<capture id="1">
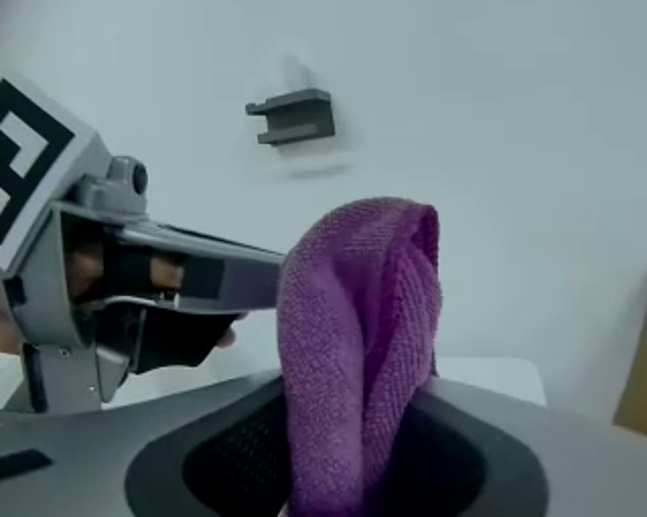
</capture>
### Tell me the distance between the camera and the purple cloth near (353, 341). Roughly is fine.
Approx. 0.08 m

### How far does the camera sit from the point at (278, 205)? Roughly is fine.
Approx. 0.74 m

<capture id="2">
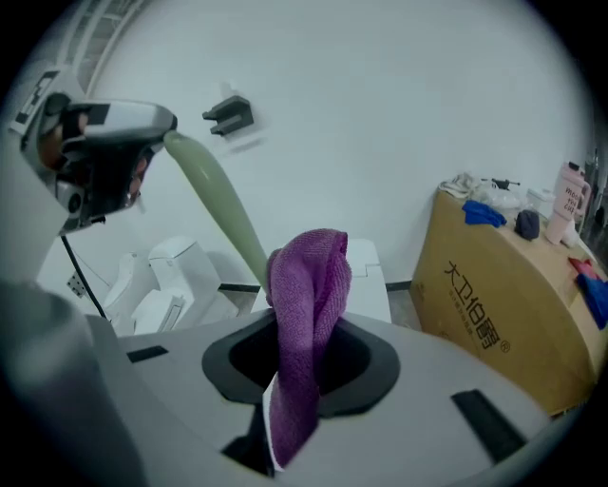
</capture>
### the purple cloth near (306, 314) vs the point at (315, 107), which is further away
The point at (315, 107)

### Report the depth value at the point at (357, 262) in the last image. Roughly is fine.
Approx. 0.46 m

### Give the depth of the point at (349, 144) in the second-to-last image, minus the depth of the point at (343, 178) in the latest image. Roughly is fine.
0.11 m

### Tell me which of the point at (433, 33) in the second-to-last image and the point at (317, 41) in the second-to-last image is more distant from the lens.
The point at (317, 41) in the second-to-last image

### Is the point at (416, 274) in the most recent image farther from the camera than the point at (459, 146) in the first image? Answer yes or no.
Yes

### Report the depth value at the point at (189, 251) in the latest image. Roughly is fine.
Approx. 0.59 m

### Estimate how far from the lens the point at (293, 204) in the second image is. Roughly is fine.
Approx. 0.61 m

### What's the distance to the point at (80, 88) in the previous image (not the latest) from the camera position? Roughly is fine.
Approx. 0.87 m

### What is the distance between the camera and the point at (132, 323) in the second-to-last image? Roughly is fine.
Approx. 0.17 m

